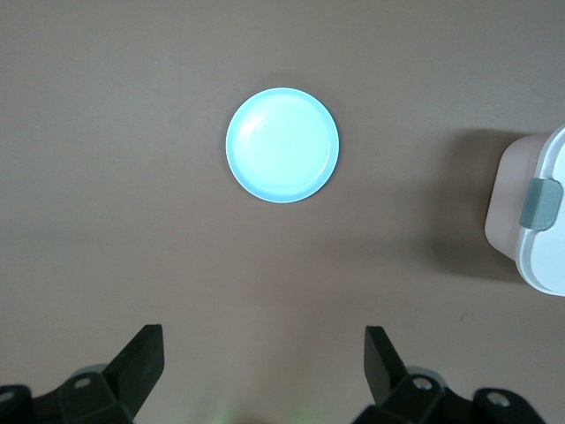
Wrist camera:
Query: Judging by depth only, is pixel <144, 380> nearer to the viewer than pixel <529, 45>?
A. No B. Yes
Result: B
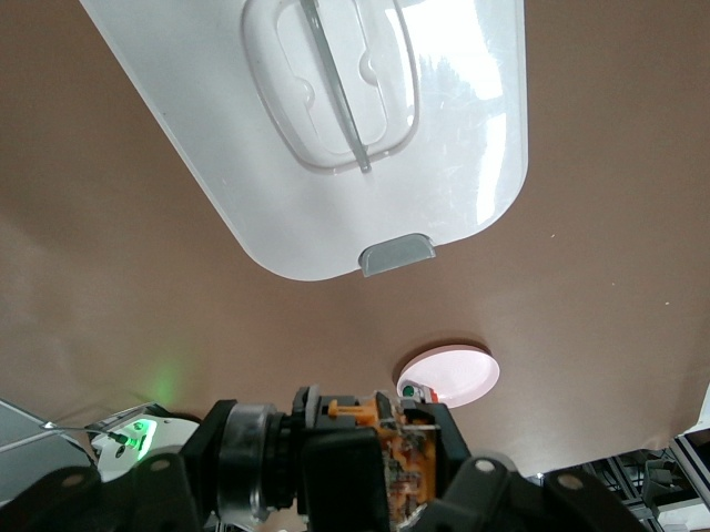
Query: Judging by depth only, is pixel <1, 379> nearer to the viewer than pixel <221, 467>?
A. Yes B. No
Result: B
